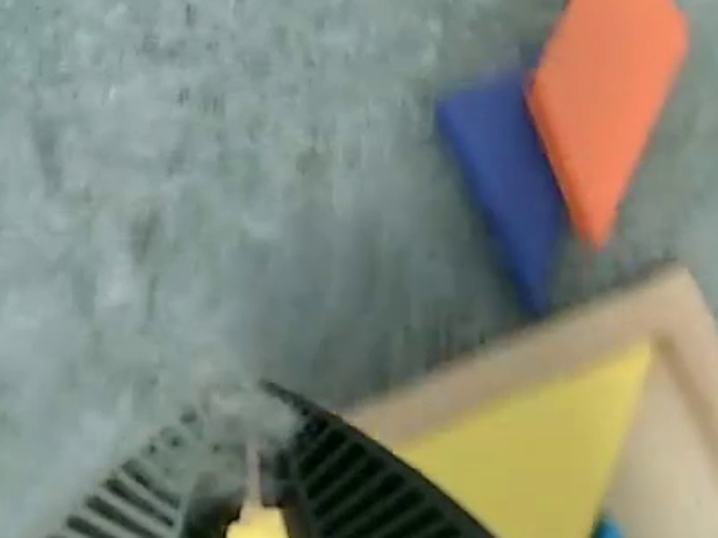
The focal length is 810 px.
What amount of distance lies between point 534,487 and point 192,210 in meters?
0.084

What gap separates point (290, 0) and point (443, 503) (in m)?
0.118

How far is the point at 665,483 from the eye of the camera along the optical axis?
0.151m

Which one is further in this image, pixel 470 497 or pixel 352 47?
pixel 352 47

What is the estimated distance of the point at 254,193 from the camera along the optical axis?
0.164 metres

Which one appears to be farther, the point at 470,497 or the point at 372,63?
the point at 372,63

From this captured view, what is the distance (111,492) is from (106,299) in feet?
0.218

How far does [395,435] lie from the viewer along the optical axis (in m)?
0.147

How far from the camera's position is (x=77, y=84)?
166 millimetres

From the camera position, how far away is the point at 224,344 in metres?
0.157

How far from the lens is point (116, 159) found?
0.535ft

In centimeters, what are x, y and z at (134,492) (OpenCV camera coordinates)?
(-2.7, 2.7, 9.7)

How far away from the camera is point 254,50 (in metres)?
0.172

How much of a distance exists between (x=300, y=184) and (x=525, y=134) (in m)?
0.046

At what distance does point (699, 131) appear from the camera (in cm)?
18.2

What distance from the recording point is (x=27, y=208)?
15.9 cm

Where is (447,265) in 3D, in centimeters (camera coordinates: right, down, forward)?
(1.8, -0.1, 16.5)

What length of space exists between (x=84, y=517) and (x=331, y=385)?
70 millimetres

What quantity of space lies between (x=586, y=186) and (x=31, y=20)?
0.118 m

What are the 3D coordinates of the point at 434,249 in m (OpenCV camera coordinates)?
(0.015, -0.004, 0.165)
